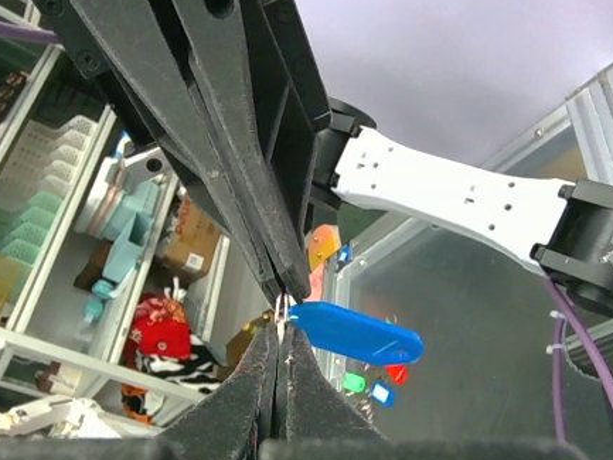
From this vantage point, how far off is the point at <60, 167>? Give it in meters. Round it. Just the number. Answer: 2.27
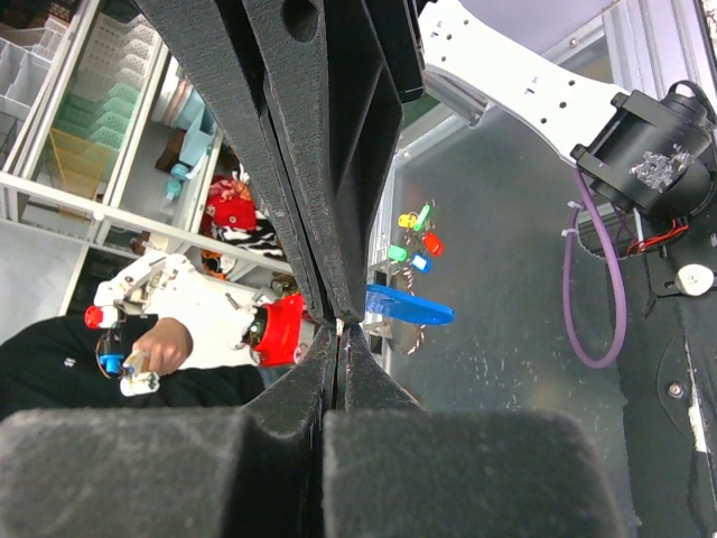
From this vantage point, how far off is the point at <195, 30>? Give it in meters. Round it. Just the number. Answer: 0.10
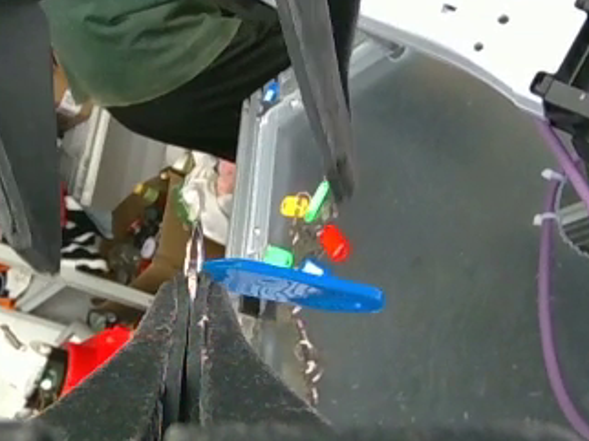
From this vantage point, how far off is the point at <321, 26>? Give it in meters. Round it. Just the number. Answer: 0.12
